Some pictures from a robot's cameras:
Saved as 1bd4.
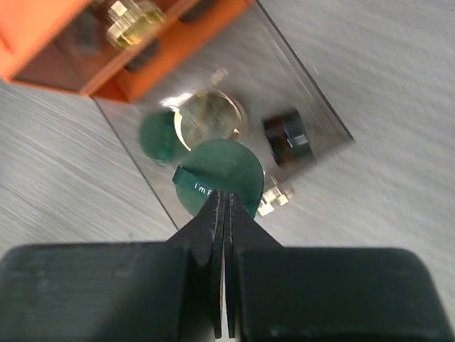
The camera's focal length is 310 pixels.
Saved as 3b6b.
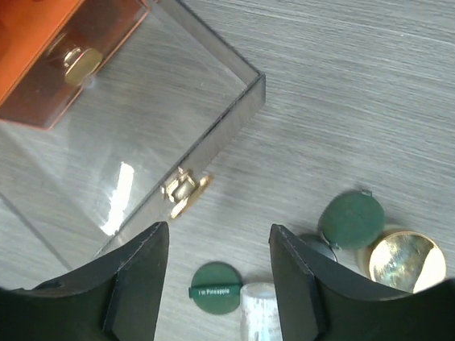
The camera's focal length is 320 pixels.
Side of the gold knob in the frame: left.
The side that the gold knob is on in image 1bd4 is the left.
